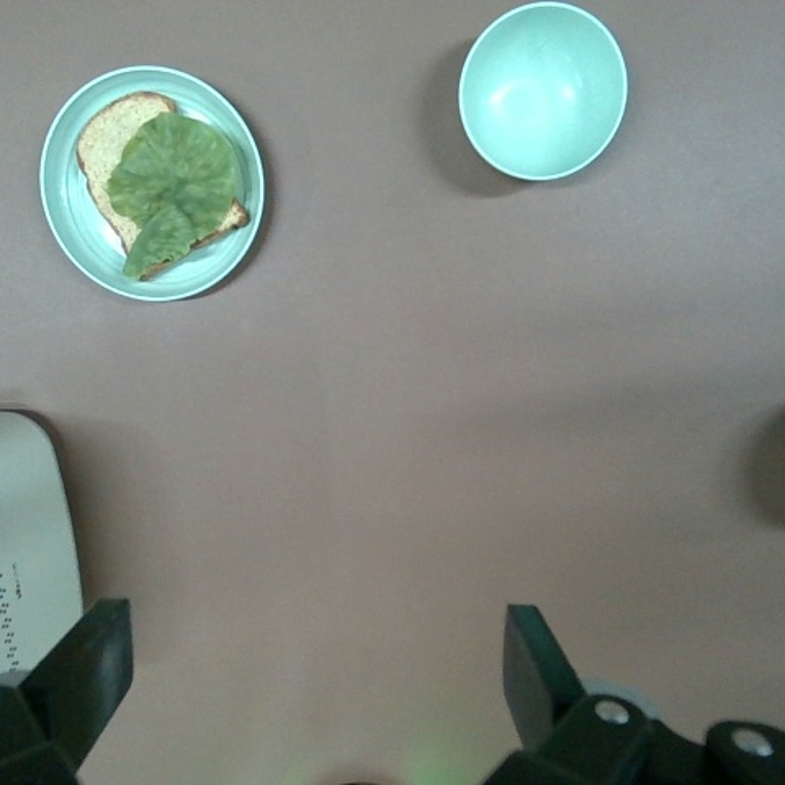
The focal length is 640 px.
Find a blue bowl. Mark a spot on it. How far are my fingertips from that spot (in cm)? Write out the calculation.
Where the fingertips would meet: pixel (318, 639), depth ≈ 16.4 cm
Blue bowl: pixel (543, 85), depth ≈ 54.8 cm
Forward = object depth - fingertip depth = 54.8 - 16.4 = 38.4 cm
Right of the fingertips ≈ 17.2 cm
Down from the fingertips ≈ -33.5 cm
Distance = √(forward² + right² + down²) = √(38.4² + 17.2² + (-33.5)²) = 53.8 cm
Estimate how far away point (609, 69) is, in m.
0.513
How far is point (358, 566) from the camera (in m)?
0.651
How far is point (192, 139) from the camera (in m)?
0.545
